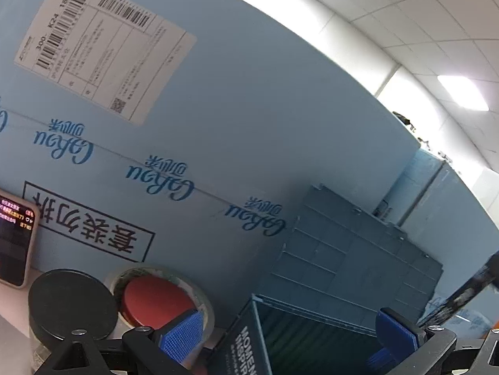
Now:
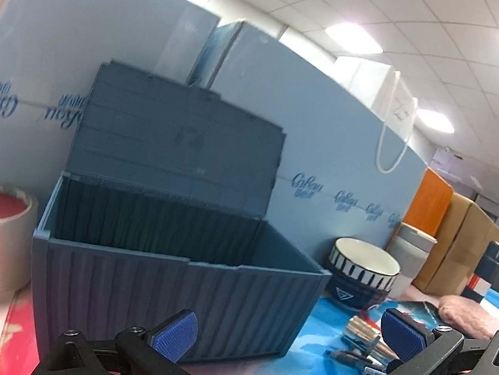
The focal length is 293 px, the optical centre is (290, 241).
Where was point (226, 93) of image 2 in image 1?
[412, 232]
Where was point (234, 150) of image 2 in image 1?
[403, 285]
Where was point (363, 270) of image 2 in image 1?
out of view
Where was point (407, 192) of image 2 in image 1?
out of view
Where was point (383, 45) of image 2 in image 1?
[490, 104]
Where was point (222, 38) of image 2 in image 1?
[420, 171]
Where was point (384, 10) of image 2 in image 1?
[497, 69]
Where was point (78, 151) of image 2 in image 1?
[274, 278]
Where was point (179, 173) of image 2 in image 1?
[358, 306]
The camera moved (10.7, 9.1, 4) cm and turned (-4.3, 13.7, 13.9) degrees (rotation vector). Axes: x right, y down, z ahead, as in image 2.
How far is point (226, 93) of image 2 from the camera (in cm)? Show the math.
Match in image 1: (412, 232)
Lens distortion: too large to triangulate
Estimated depth ≈ 25.2 cm
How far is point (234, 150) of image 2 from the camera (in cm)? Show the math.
Match in image 1: (403, 285)
Lens distortion: too large to triangulate
Estimated depth ≈ 27.2 cm
